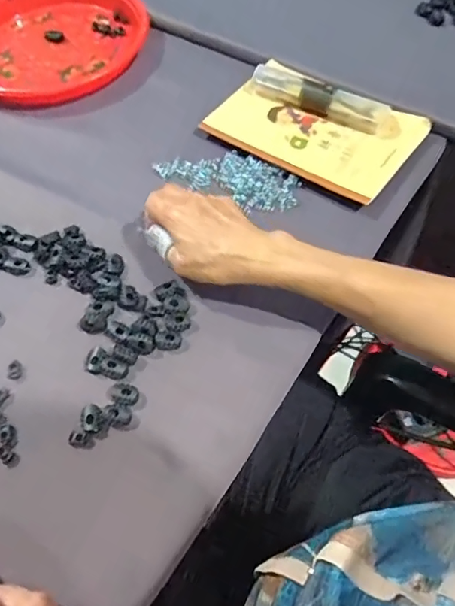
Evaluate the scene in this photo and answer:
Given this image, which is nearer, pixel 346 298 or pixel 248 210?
pixel 346 298

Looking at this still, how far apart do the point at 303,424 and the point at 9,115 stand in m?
0.49

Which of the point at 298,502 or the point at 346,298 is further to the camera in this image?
the point at 298,502

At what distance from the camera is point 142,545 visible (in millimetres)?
347

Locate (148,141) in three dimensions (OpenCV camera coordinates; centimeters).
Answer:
(-9.2, -18.7, 57.6)

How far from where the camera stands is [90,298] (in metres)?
0.45

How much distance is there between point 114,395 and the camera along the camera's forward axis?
395 millimetres

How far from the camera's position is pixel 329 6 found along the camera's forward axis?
1071mm

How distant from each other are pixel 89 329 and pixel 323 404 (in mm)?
236

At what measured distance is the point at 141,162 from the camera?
563 millimetres

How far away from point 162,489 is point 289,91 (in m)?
0.44

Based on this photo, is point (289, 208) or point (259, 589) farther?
point (289, 208)

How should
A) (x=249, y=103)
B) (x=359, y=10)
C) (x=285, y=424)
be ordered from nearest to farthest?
(x=285, y=424)
(x=249, y=103)
(x=359, y=10)

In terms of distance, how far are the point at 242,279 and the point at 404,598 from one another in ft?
0.79

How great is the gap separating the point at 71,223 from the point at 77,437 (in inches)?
8.67

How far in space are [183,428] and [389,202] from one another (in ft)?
1.02

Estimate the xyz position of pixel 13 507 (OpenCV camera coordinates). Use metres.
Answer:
(-0.157, 0.150, 0.358)

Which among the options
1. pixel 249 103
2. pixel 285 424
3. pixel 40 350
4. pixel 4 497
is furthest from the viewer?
pixel 249 103

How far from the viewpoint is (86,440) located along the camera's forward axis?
1.248 feet

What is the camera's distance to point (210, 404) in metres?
0.40

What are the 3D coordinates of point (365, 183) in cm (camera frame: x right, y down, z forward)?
(13.8, -12.0, 50.4)

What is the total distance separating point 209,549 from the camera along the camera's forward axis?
402 millimetres

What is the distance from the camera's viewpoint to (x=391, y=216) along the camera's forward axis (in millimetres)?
510
